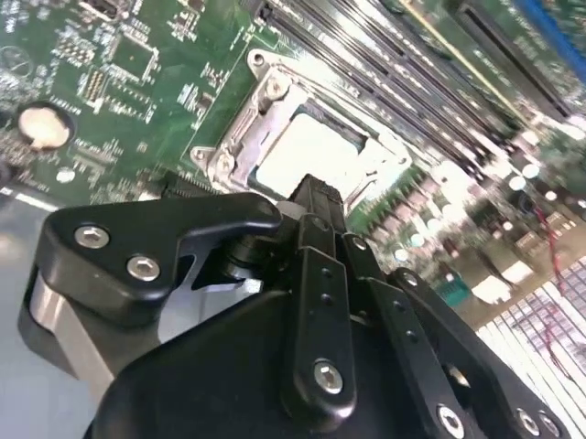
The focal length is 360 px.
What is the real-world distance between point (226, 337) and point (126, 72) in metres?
0.141

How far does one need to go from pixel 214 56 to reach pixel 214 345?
13.5 centimetres

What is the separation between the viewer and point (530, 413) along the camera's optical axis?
8.3 cm

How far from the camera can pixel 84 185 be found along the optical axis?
0.192 meters

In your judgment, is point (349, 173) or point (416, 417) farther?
point (349, 173)

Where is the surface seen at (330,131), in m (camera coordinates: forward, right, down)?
(0.180, 0.019, -0.043)

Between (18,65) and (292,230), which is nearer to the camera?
(292,230)

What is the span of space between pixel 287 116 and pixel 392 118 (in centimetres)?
5.6

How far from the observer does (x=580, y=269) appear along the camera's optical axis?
21.1cm

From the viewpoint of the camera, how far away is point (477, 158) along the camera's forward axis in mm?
198

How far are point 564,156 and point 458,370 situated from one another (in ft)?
0.595

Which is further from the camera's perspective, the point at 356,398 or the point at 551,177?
the point at 551,177

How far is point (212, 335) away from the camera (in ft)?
0.230

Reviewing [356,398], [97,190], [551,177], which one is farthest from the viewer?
[551,177]

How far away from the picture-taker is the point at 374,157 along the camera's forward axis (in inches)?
7.66

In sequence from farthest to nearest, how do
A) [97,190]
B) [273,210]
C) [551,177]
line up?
[551,177] > [97,190] > [273,210]

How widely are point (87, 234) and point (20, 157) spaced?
14.7cm

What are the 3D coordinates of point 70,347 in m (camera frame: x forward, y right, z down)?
(0.071, -0.044, 0.026)

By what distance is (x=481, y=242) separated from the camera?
248 mm

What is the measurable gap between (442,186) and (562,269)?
0.090 metres

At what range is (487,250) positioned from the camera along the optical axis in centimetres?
24.4

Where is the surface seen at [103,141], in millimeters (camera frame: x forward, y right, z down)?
(179, -93, -38)

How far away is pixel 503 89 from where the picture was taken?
18.4 cm
